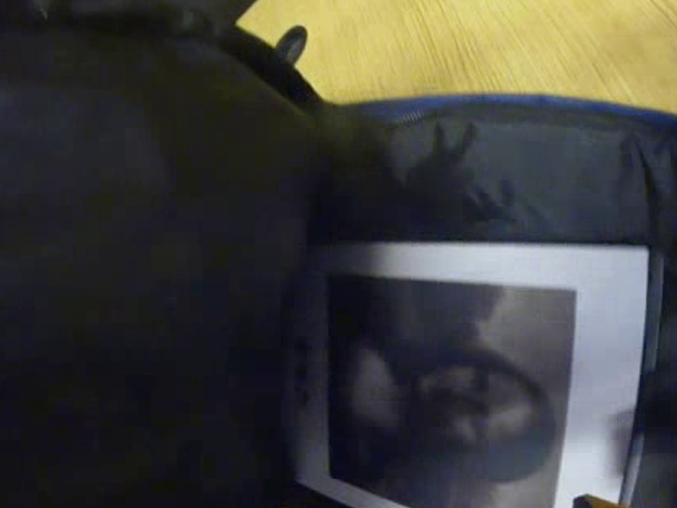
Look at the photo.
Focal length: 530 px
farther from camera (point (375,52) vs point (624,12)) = point (375,52)
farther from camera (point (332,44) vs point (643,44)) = point (332,44)
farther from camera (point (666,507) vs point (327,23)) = point (327,23)
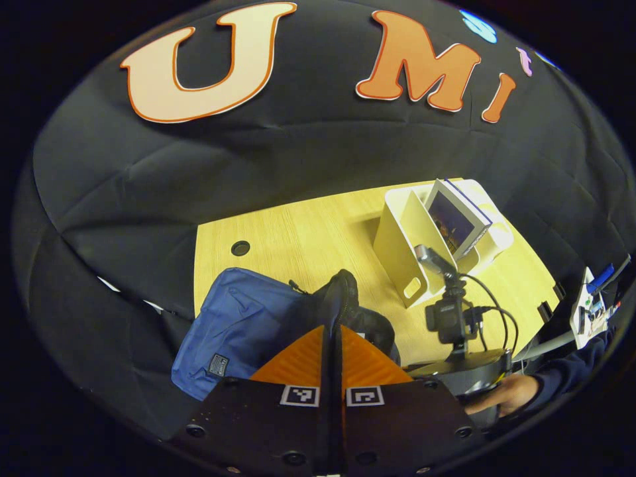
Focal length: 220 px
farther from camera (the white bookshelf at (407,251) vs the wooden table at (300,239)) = the wooden table
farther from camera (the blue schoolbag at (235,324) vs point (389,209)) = point (389,209)
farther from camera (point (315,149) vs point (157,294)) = point (157,294)
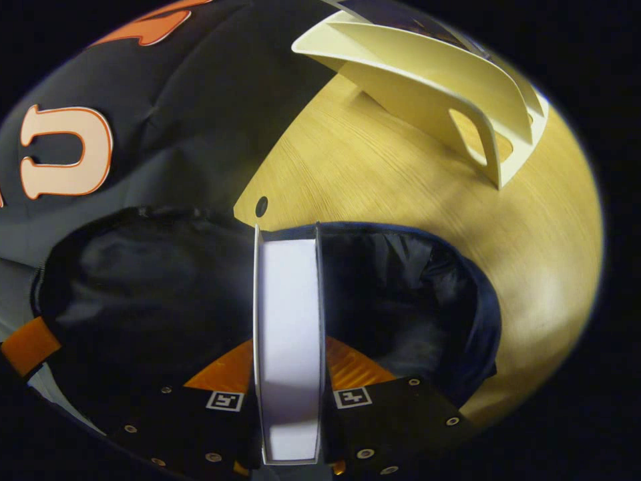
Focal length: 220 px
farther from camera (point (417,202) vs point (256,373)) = point (417,202)
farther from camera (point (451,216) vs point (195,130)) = point (195,130)
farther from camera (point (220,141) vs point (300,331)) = point (220,141)
